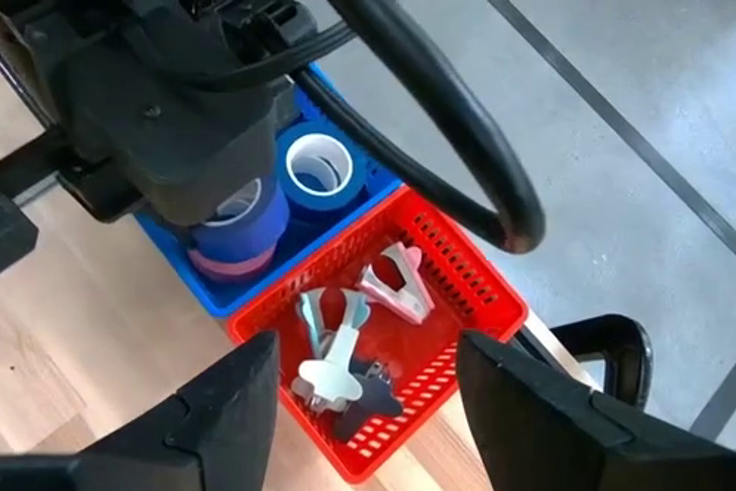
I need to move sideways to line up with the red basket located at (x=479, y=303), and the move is eighty-nine millimetres right.
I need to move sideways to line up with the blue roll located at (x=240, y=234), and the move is fifty-nine millimetres left.
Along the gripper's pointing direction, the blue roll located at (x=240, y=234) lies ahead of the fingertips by one hundred fifty millimetres.
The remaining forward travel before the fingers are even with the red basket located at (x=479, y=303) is one hundred ninety-four millimetres.
